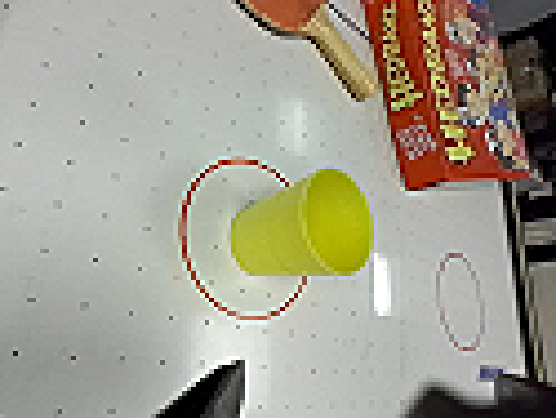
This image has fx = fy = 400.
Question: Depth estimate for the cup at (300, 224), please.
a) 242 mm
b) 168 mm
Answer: a

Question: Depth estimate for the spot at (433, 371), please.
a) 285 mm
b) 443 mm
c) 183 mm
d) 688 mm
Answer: b

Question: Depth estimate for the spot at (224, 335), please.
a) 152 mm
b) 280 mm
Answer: b

